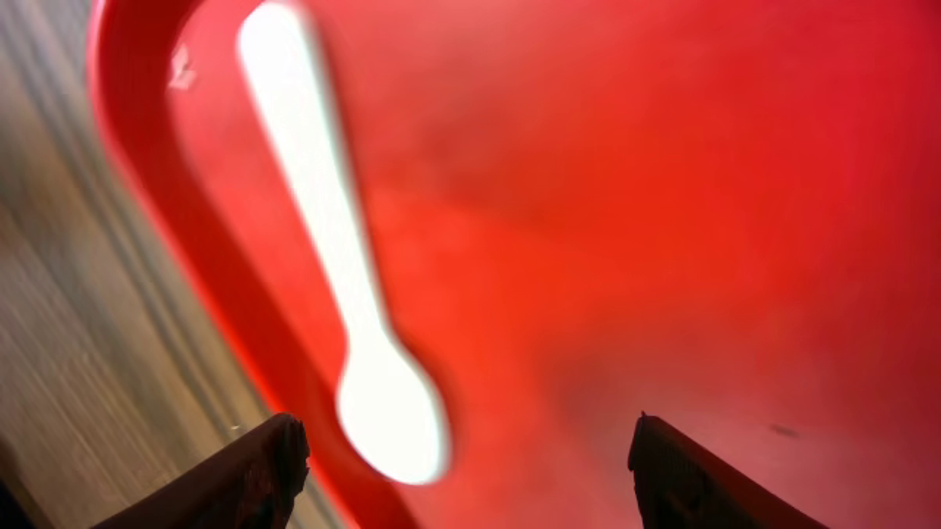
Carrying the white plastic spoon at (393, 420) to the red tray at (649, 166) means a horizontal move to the right in the frame.
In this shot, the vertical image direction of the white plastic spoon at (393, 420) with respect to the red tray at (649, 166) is down.
